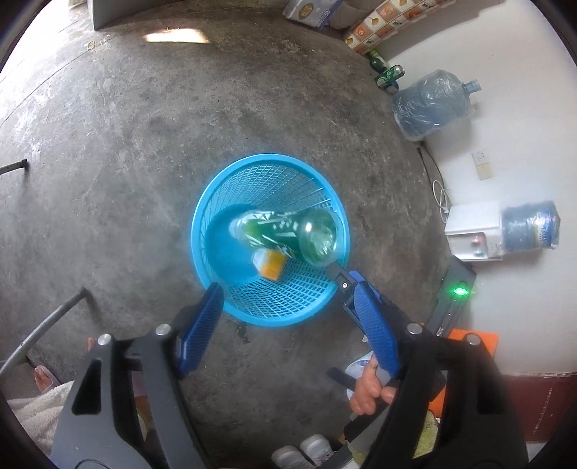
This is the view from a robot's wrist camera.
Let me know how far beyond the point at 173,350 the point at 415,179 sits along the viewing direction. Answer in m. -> 0.854m
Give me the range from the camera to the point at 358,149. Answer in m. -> 0.730m
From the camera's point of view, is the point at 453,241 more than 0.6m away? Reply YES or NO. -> YES
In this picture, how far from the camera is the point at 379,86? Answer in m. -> 0.880m
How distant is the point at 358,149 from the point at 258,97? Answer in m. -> 0.390m
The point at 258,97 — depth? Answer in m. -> 0.552m
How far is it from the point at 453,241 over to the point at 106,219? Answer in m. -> 1.532m
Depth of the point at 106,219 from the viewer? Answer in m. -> 0.352m
